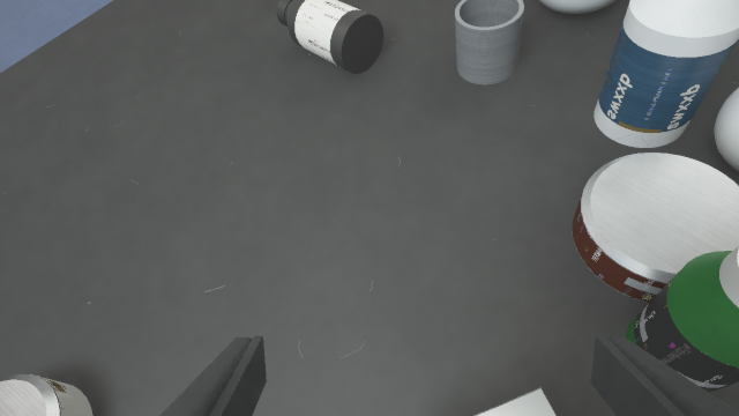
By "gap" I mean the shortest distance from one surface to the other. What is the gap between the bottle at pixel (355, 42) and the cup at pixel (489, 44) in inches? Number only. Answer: 2.7
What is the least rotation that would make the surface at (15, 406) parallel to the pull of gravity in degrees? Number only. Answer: 90
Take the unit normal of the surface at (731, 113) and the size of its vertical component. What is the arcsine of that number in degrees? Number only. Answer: 15
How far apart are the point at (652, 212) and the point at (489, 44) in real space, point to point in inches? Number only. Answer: 6.6
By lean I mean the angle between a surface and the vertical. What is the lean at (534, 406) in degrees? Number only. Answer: 90
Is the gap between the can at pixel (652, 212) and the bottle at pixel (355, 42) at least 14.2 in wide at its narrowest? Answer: No
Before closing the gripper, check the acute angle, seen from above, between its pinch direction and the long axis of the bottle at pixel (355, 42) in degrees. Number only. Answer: 45
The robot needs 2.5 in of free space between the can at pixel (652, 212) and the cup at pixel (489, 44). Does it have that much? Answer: Yes
